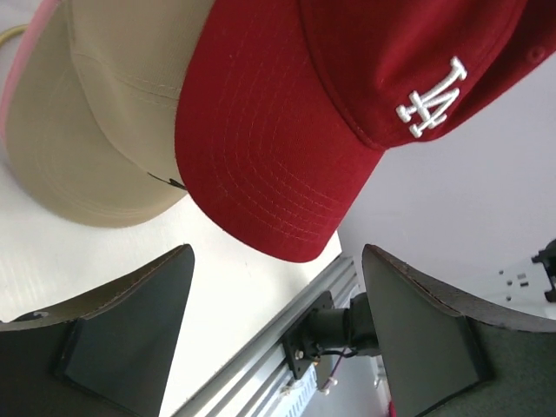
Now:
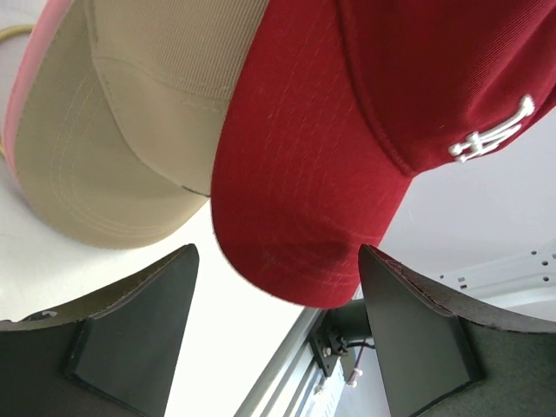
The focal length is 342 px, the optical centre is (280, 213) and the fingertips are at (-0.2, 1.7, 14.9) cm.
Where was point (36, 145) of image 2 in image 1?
[21, 126]
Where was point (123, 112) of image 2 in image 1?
[95, 101]
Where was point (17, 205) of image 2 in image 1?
[5, 175]
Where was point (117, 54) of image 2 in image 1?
[88, 52]
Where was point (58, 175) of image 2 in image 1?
[42, 153]
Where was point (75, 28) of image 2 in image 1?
[57, 29]
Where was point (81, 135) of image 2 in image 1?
[62, 119]
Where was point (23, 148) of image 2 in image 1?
[10, 128]
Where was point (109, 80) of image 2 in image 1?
[84, 73]
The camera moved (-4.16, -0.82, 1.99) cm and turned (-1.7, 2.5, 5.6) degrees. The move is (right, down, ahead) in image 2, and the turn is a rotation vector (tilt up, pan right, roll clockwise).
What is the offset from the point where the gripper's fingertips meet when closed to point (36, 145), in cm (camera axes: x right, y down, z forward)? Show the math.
In image 1: (21, 126)
Lens distortion: small
Corrected for the turn = (21, 126) rotated by (1.7, -2.5, -5.6) degrees = (-13, 139)
Shift in x = -13 - 36 = -49 px
Pixels from centre = -13 - 280 = -293 px
Depth = (focal length × move right - pixels from centre × move ahead) / shift = (342 × (-4.16) - (-293) × 1.99) / (-49) = (-1422.72 - (-583.07)) / (-49) = -839.65 / (-49) = 17.1 cm
Right of the camera ≈ -12.4 cm
Down from the camera ≈ -3.5 cm
From the fingertips = (right, down, depth) - fingertips = (-12.4, -3.5, 17.1) - (-0.2, 1.7, 14.9) = (-12.2, -5.2, 2.2) cm
Between the fingers? no
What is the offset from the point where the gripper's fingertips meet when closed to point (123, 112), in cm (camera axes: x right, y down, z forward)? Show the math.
In image 1: (95, 101)
Lens distortion: small
Corrected for the turn = (95, 101) rotated by (1.7, -2.5, -5.6) degrees = (62, 107)
Shift in x = 62 - 123 = -61 px
Pixels from centre = 62 - 280 = -218 px
Depth = (focal length × move right - pixels from centre × move ahead) / shift = (342 × (-4.16) - (-218) × 1.99) / (-61) = (-1422.72 - (-433.82)) / (-61) = -988.9 / (-61) = 16.2 cm
Right of the camera = (x - centre x) × depth / focal length = (123 - 280) × 16.2 / 342 = -7.4 cm
Down from the camera = (y - centre y) × depth / focal length = (112 - 213) × 16.2 / 342 = -4.8 cm
From the fingertips = (right, down, depth) - fingertips = (-7.4, -4.8, 16.2) - (-0.2, 1.7, 14.9) = (-7.2, -6.5, 1.3) cm
Between the fingers? no
